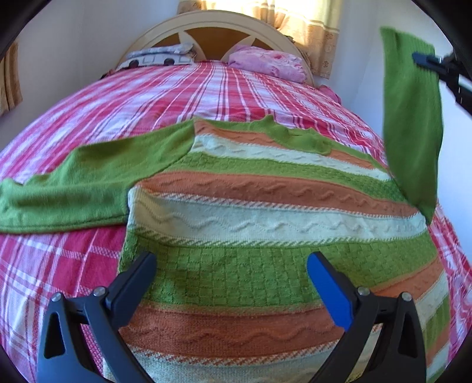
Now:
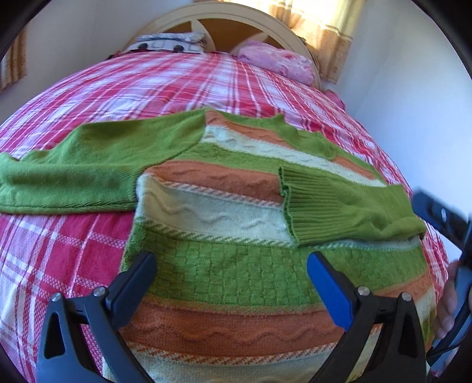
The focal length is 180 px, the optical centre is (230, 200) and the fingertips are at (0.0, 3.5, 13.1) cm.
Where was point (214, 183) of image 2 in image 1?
[200, 190]
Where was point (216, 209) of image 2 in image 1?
[205, 214]
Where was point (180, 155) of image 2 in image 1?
[169, 167]
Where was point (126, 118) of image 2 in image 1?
[119, 137]
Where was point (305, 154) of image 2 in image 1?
[297, 152]
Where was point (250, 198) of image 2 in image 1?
[237, 201]
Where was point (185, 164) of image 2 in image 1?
[174, 175]
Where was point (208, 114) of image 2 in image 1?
[196, 124]
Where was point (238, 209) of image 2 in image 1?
[226, 213]
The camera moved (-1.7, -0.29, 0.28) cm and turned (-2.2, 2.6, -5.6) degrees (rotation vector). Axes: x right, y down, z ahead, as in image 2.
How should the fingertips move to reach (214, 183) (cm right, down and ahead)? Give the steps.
Same point in image 1: (200, 190)
Lens distortion: small
Without the rotation = (200, 190) rotated by (2.2, -2.6, 5.6) degrees = (193, 180)
Parallax in x = 193 - 214 = -21 px
Pixels from centre = 193 - 230 = -37 px
Depth = (focal length * move right - pixels from centre * move ahead) / parallax = (180 * (-1.7) - (-37) * 0.28) / (-21) = (-306 - (-10.36)) / (-21) = -295.64 / (-21) = 14.1 cm
Right of the camera = (x - centre x) * depth / focal length = (214 - 230) * 14.1 / 180 = -1.3 cm
Down from the camera = (y - centre y) * depth / focal length = (183 - 200) * 14.1 / 180 = -1.3 cm
From the fingertips = (right, down, depth) - fingertips = (-1.3, -1.3, 14.1) - (0.0, 3.5, 13.1) = (-1.3, -4.8, 1.0) cm
If I closed now, would that point be between the fingertips? no
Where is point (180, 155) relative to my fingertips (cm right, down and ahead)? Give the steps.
Same point in image 1: (169, 167)
Lens distortion: small
Without the rotation = (169, 167) rotated by (2.2, -2.6, 5.6) degrees = (163, 153)
Parallax in x = 163 - 180 = -17 px
Pixels from centre = 163 - 230 = -67 px
Depth = (focal length * move right - pixels from centre * move ahead) / parallax = (180 * (-1.7) - (-67) * 0.28) / (-17) = (-306 - (-18.76)) / (-17) = -287.24 / (-17) = 16.9 cm
Right of the camera: about -5.0 cm
Down from the camera: about -4.5 cm
From the fingertips = (right, down, depth) - fingertips = (-5.0, -4.5, 16.9) - (0.0, 3.5, 13.1) = (-5.0, -8.0, 3.8) cm
If I closed now, would that point be between the fingertips? no
